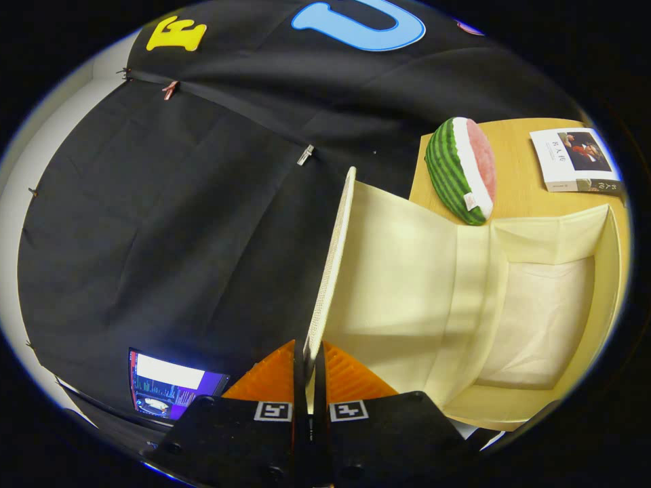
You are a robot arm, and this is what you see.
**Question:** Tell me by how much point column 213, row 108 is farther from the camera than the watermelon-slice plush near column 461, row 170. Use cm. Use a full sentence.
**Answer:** From the camera, point column 213, row 108 is more distant than the watermelon-slice plush near column 461, row 170 by 30.8 centimetres.

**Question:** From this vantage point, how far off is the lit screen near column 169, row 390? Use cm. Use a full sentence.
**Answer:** The depth of the lit screen near column 169, row 390 is 43.6 centimetres.

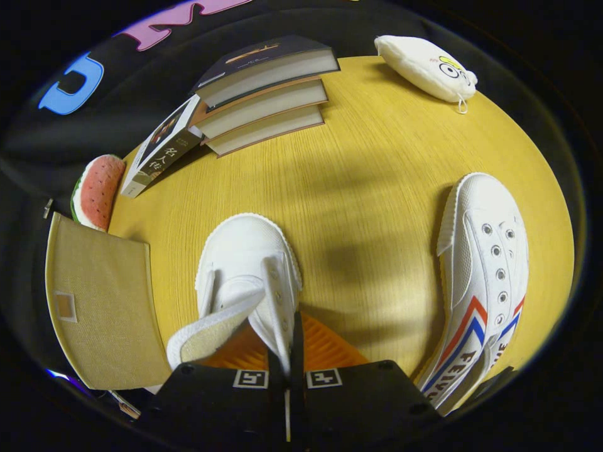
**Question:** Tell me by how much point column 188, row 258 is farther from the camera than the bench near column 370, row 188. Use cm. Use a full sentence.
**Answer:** From the camera, point column 188, row 258 is more distant than the bench near column 370, row 188 by 4.4 centimetres.

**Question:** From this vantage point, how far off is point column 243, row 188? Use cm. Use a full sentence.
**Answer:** The depth of point column 243, row 188 is 25.0 centimetres.

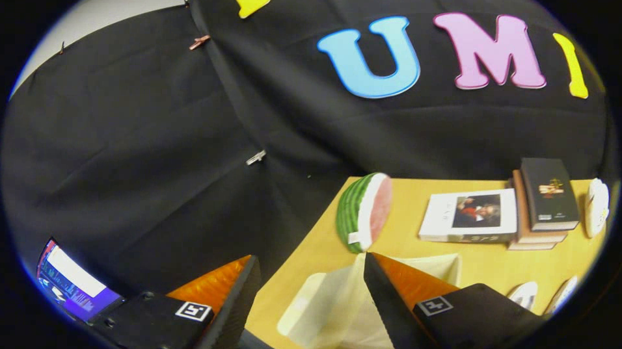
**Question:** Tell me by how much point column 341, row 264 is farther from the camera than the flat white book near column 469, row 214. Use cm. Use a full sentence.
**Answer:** From the camera, point column 341, row 264 is more distant than the flat white book near column 469, row 214 by 12.0 centimetres.

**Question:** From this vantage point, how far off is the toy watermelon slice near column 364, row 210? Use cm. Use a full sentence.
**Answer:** The depth of the toy watermelon slice near column 364, row 210 is 57.7 centimetres.

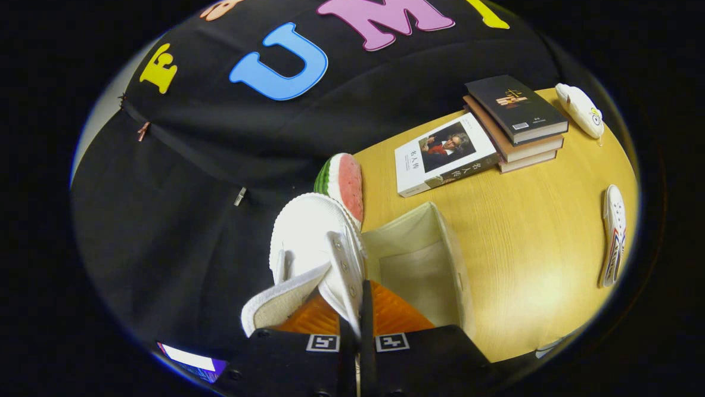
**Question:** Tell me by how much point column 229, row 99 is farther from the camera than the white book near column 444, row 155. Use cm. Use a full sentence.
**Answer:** From the camera, point column 229, row 99 is more distant than the white book near column 444, row 155 by 15.2 centimetres.

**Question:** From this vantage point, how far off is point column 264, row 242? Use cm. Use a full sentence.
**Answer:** The depth of point column 264, row 242 is 96.5 centimetres.

